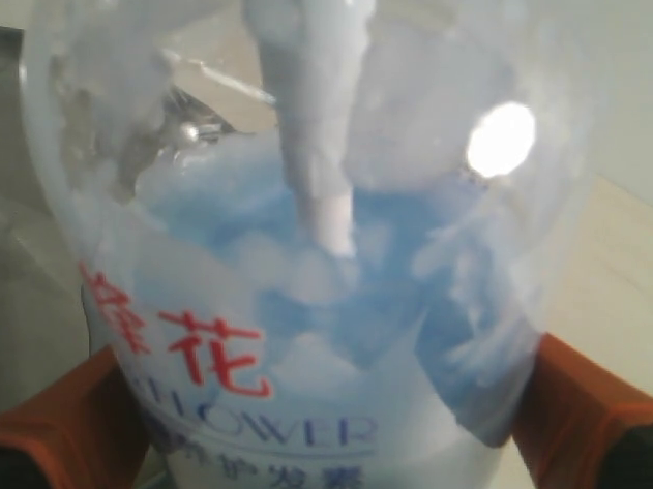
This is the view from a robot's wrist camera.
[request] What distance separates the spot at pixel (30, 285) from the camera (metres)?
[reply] 0.217m
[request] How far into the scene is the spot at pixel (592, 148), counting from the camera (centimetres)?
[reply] 46.1cm
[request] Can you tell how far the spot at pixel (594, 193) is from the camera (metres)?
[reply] 0.477m
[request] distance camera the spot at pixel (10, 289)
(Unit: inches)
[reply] 8.4in
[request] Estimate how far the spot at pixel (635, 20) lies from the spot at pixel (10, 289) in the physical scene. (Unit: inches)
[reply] 18.2in
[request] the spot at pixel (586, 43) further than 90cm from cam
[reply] no
